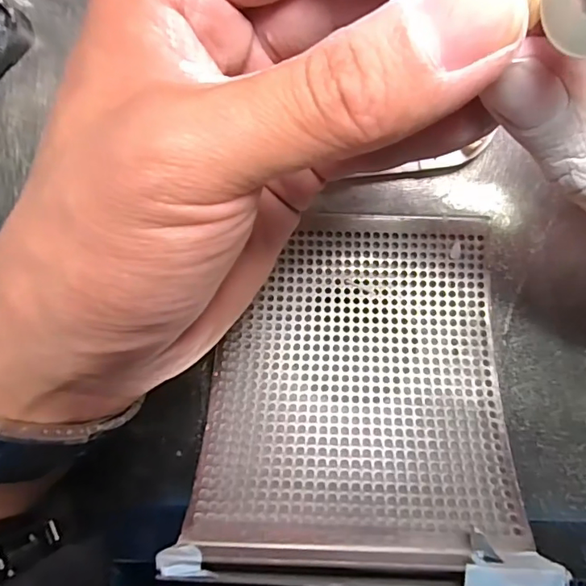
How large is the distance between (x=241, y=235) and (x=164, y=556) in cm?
8.6

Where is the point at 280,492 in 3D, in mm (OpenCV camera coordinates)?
(-3, 59, 161)

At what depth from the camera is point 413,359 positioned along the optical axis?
18.0 cm

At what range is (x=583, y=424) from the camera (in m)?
0.196

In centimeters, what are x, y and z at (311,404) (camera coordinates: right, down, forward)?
(0.7, 3.7, 17.7)

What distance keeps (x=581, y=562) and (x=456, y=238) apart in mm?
142

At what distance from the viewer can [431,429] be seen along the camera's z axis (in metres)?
0.170

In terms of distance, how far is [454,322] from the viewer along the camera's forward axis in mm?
182

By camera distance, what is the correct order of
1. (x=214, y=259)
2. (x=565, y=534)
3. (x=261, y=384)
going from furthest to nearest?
(x=565, y=534), (x=261, y=384), (x=214, y=259)

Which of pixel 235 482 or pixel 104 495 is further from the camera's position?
pixel 104 495

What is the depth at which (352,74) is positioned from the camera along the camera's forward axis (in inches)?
3.09

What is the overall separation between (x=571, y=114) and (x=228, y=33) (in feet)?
0.235

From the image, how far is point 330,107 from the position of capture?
0.080 meters

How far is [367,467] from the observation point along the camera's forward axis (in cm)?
16.4

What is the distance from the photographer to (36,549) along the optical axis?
0.575ft

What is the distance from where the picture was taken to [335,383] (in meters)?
0.179

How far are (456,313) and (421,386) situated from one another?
0.097 ft

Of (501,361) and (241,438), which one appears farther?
(501,361)

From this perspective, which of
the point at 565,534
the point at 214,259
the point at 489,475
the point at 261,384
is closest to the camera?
the point at 214,259

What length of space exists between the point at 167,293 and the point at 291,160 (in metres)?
0.036

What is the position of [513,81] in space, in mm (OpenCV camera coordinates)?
(39, -37, 83)

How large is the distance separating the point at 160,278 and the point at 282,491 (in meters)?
0.091

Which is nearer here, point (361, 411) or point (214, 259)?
point (214, 259)
